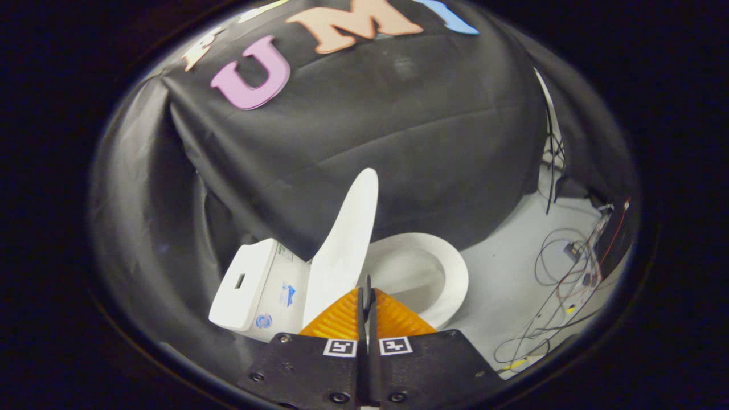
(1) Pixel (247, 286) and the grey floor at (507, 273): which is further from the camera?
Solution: the grey floor at (507, 273)
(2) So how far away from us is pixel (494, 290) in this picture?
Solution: approximately 44.8 cm
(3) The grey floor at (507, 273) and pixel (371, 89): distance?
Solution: approximately 80.4 cm
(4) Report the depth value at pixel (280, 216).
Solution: approximately 67.8 cm
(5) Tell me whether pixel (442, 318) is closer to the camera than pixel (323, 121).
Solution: yes
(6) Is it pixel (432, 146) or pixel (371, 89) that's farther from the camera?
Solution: pixel (432, 146)
